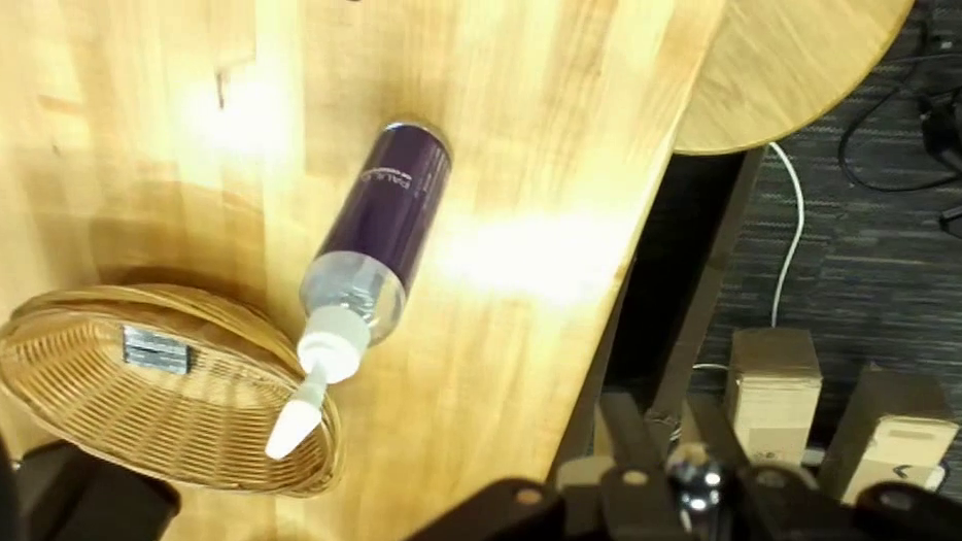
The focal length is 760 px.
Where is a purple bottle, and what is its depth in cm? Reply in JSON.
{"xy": [355, 286], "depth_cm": 33.0}
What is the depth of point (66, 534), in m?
0.65
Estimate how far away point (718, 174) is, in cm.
142.8
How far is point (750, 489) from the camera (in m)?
0.13
